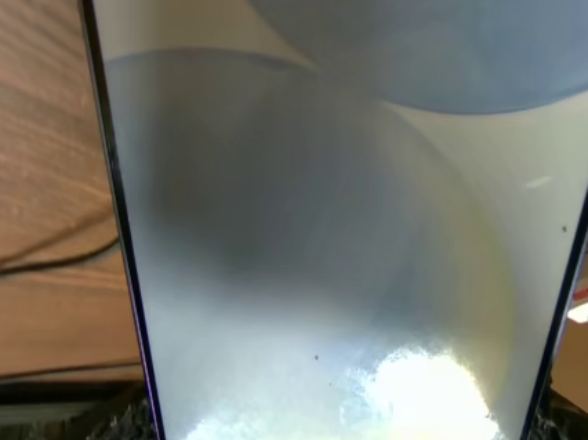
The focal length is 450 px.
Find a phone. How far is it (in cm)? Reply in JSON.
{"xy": [359, 142], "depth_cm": 6.9}
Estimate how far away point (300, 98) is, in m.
0.067
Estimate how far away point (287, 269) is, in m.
0.077
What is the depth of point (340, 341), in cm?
8.2
